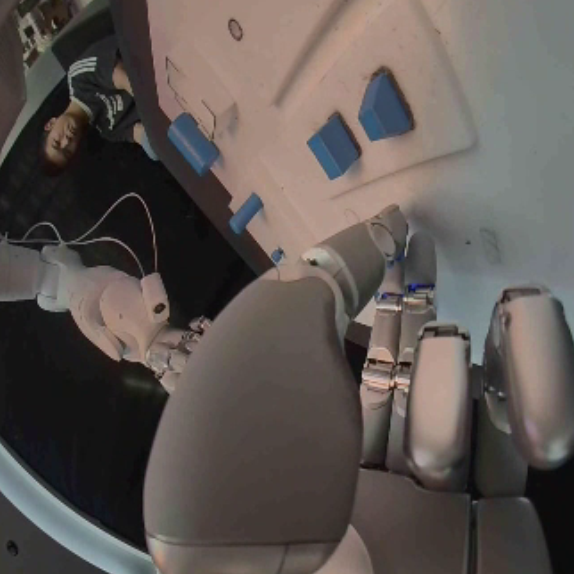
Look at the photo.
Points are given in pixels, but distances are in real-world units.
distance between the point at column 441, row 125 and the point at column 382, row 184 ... 5.6 centimetres
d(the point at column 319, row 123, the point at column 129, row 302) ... 35.6 centimetres
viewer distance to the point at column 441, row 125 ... 7.6 centimetres
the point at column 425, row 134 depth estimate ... 8.4 centimetres
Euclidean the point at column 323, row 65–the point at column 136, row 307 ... 37.0 centimetres
